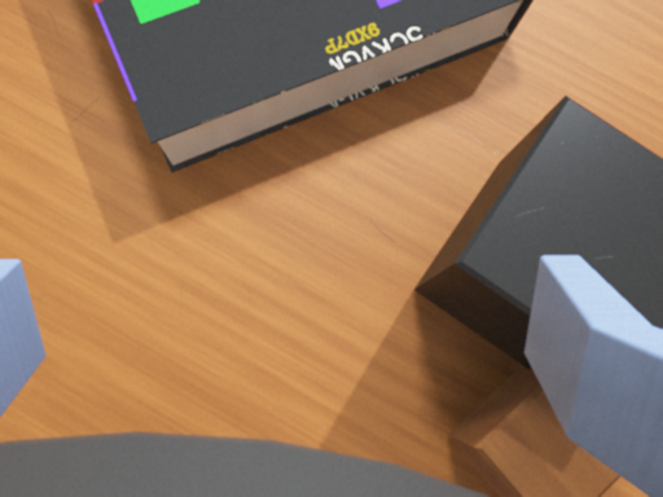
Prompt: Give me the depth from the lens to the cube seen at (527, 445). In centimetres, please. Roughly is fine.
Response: 16 centimetres

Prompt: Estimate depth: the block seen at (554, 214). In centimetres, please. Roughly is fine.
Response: 15 centimetres

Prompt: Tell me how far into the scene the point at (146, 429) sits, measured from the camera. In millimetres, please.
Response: 184 millimetres

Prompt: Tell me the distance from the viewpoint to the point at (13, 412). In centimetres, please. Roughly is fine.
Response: 18 centimetres

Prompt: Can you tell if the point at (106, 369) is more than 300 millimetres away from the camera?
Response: No

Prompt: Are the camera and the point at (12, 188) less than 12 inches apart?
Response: Yes

